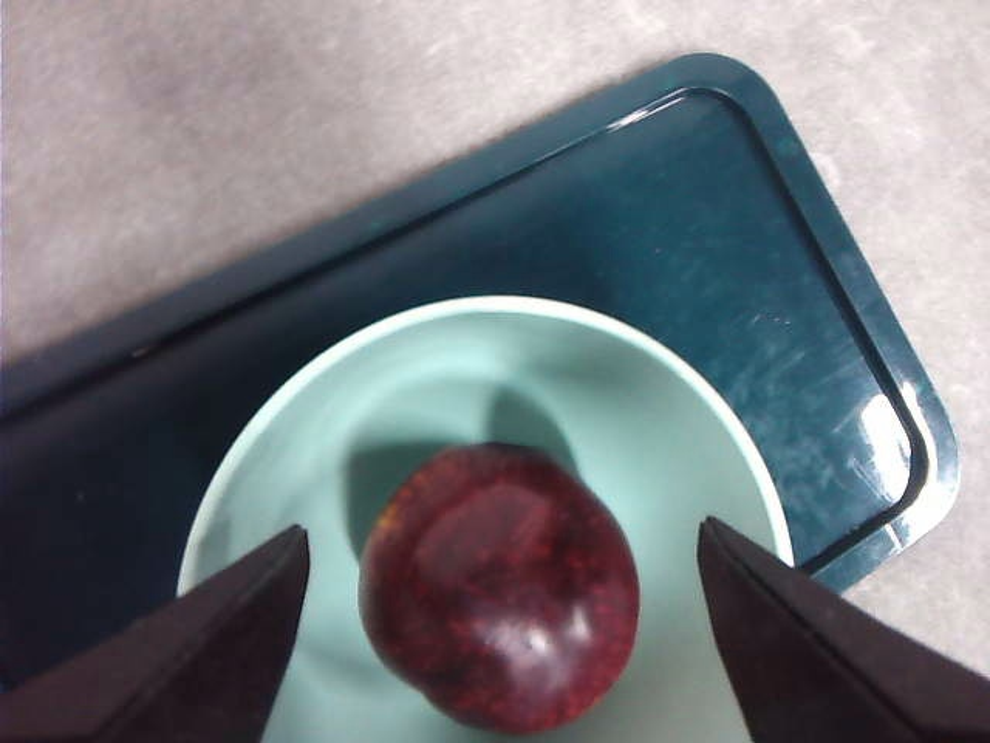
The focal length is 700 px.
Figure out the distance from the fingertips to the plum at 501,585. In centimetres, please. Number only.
2
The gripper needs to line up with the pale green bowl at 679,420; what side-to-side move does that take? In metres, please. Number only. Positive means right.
0.04
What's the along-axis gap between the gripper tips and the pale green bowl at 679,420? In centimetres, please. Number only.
4
